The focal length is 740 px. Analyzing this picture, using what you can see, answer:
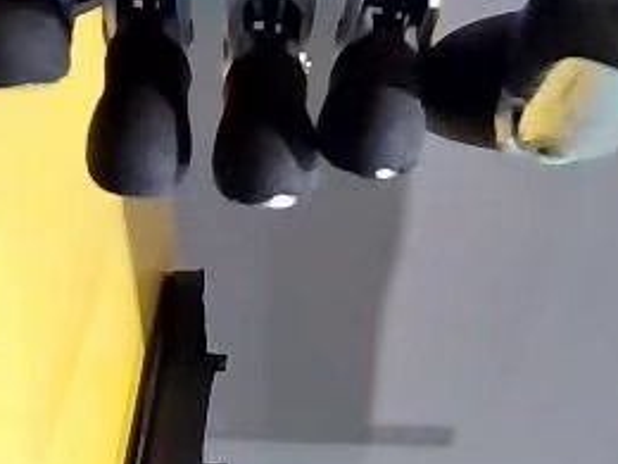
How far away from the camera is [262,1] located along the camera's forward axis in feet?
0.352

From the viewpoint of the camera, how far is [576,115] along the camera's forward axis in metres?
0.093

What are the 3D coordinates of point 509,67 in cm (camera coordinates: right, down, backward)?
(2.5, -2.1, -9.8)

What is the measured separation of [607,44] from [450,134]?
0.033 m

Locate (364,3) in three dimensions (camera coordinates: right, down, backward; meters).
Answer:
(0.008, -0.032, -0.108)

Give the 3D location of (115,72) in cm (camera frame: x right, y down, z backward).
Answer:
(-2.7, -2.2, -10.1)

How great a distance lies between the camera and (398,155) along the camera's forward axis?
107mm

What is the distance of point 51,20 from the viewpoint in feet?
0.307

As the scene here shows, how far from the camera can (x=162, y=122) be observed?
9.9cm

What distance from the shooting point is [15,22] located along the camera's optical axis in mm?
91

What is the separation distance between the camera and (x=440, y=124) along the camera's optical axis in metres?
0.112

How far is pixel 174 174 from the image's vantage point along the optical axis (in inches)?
4.03

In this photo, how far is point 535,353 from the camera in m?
0.983
